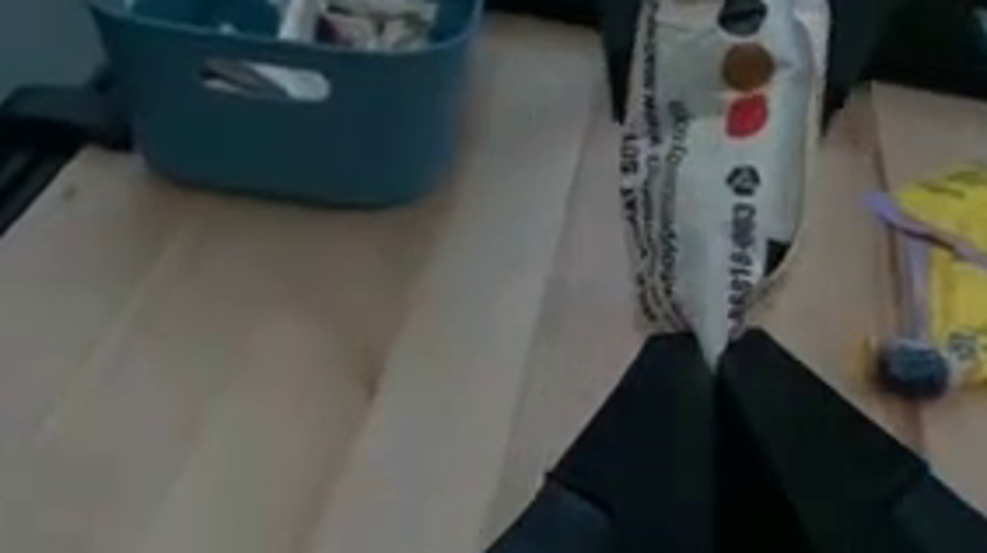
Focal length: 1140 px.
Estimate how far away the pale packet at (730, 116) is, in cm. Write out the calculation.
Physical size ≈ 1.9 cm
Opposite edges: (630, 102), (817, 129)
Apparent size = √((817 − 630)² + (129 − 102)²) = 189 px
Depth = focal length × physical size / apparent size = 1140 × 1.9 / 189 = 11.5 cm
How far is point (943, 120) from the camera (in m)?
0.567
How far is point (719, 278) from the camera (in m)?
0.107
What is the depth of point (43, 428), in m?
0.343
